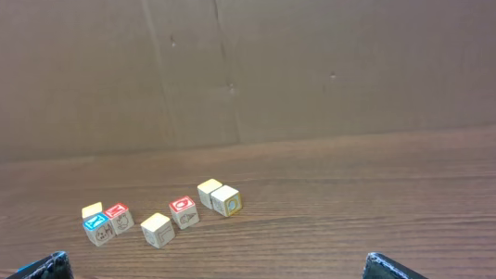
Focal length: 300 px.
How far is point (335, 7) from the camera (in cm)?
49.3
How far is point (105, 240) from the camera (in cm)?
43.1
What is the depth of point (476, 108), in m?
0.502
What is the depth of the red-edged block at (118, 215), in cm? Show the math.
Real size ≈ 4.0 cm
Opposite edges: (113, 206), (127, 229)
Size in the image = √((127 - 113)² + (229 - 206)²) = 27 px
Depth = focal length × real size / size in the image = 300 × 4.0 / 27 = 44.4 cm
